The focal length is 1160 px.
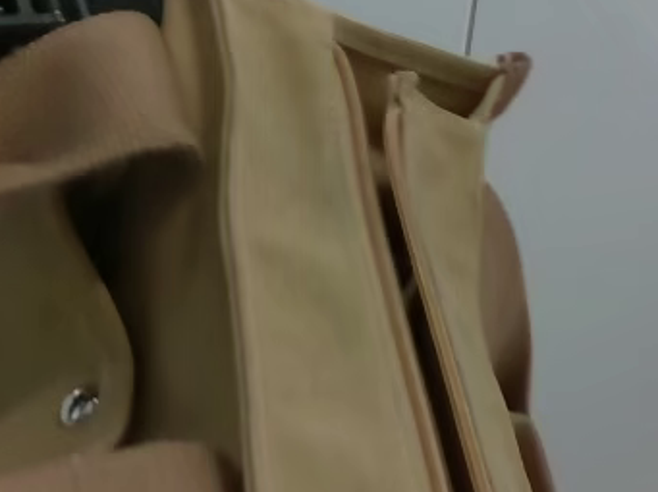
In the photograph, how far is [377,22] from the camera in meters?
0.699

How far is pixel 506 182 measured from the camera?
2.075ft

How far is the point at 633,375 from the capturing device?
0.574 metres

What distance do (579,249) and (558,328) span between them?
0.042 meters

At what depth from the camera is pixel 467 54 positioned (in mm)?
658

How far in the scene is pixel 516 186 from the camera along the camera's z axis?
2.063 ft

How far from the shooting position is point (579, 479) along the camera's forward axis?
0.583 m

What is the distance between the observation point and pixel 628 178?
591 mm

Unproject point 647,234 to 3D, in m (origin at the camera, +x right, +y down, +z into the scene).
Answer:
(0.158, -0.006, 0.580)

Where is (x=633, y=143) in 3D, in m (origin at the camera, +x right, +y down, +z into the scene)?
(0.154, -0.052, 0.592)

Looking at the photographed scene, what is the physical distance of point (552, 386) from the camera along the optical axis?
599mm

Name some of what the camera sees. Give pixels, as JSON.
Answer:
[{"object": "snap button", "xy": [78, 408]}, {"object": "dark open zipper slit", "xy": [431, 365]}, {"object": "bag", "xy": [290, 384]}]
